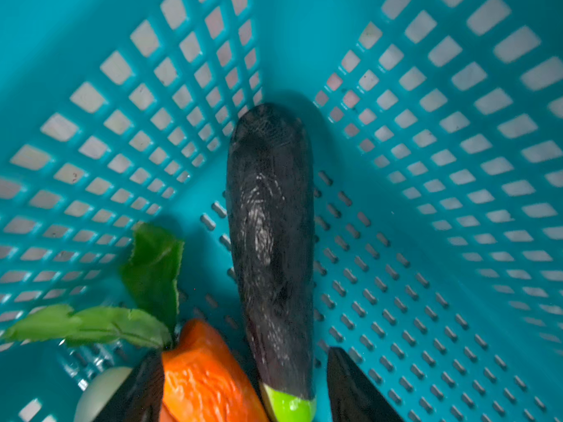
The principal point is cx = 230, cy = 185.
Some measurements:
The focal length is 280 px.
Tell me where the carrot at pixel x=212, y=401 is, measured from the fingertips: x, y, z in mm, camera axes x right, y down, z forward. Answer: (-11, 31, 30)
In mm, how far is the dark eggplant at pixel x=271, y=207 from the fingertips along x, y and z, given camera axes x right, y down, z forward? Positive values mean it lies in that axis's positive direction from the fingertips. Answer: (15, -48, 30)
